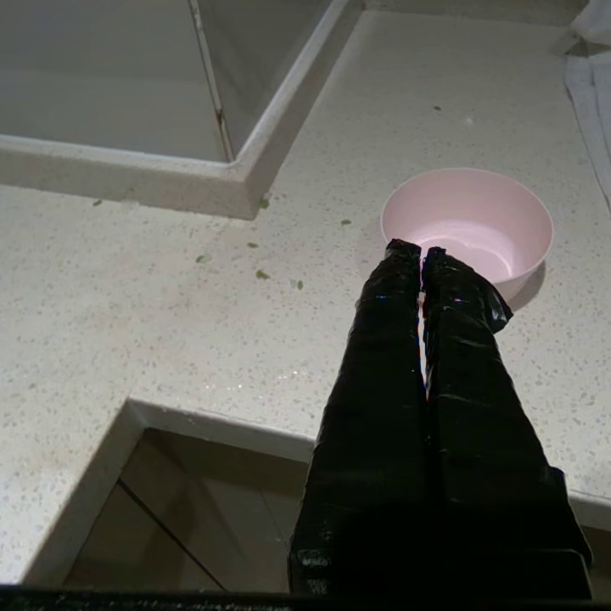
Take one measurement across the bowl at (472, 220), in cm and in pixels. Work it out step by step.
True size: about 12.6 cm
Edge pixels: (400, 184), (545, 256)
Size in the image = sqrt((545 - 400)^2 + (256 - 184)^2) = 162 px
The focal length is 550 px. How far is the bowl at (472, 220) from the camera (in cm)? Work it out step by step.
Depth = focal length * true size / size in the image = 550 * 12.6 / 162 = 42.8 cm
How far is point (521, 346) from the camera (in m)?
0.364
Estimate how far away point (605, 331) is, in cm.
36.6
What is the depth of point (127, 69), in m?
0.377
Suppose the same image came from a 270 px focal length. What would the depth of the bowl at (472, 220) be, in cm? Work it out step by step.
Depth = focal length * true size / size in the image = 270 * 12.6 / 162 = 21.0 cm
